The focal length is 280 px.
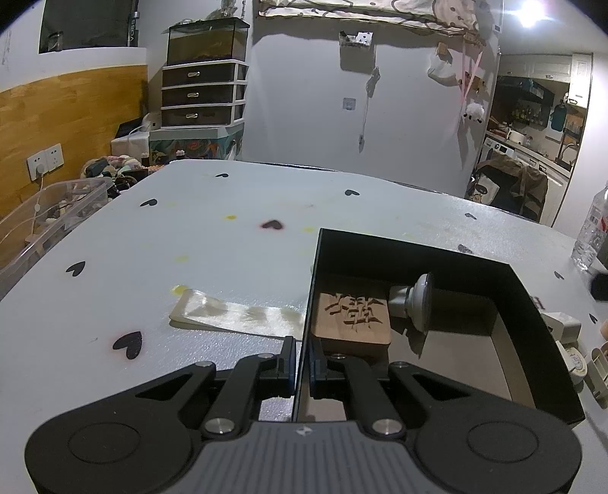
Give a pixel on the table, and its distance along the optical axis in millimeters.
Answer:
(228, 243), 338 millimeters

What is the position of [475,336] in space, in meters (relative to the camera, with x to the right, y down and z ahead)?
(0.175, 0.061, 0.246)

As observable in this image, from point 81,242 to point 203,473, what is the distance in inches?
16.30

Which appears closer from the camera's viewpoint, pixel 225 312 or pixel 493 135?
pixel 225 312

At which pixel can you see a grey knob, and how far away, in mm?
[416,302], 225 mm

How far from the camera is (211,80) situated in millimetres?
888

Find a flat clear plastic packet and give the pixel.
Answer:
(236, 314)

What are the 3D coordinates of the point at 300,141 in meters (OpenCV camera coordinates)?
(-0.012, -0.635, 1.230)

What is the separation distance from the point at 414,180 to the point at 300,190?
0.99 metres

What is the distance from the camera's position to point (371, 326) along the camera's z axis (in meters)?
0.22

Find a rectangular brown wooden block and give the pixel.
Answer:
(355, 317)

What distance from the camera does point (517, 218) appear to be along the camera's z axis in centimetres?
56.8

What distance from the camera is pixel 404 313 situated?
0.24 metres

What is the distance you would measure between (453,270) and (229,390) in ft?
0.80

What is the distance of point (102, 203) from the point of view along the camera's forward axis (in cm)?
49.5

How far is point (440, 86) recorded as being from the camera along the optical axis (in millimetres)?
958

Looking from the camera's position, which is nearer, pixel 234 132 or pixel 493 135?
pixel 234 132

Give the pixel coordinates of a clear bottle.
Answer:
(593, 232)

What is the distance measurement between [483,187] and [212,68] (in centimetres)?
133.3

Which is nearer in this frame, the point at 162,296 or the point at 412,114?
the point at 162,296

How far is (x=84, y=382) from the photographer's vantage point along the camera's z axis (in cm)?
16.5

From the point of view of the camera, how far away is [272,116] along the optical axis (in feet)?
3.84
